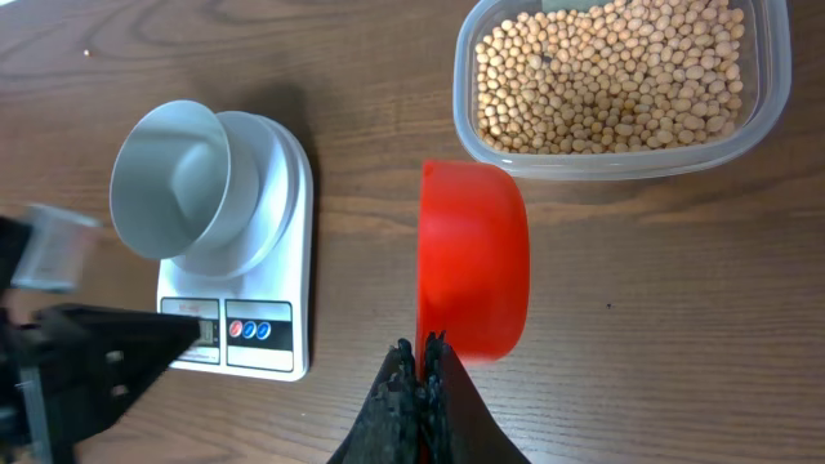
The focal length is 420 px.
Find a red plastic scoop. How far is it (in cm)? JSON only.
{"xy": [473, 240], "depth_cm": 10.7}
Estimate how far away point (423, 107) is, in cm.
33.2
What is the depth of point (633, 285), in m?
0.264
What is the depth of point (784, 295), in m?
0.237
